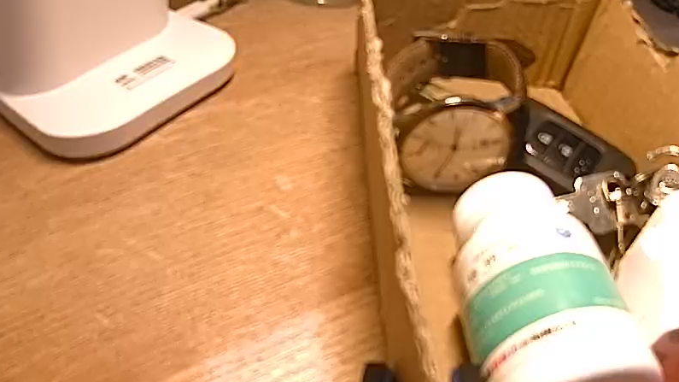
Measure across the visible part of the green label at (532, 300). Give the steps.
Actual size ≈ 3.8 cm
Edges: (466, 325), (608, 272)
Size in the image = √((608 - 466)² + (325 - 272)²) = 152 px
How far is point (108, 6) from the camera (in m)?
0.177
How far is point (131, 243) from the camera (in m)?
0.154
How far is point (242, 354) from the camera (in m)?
0.140
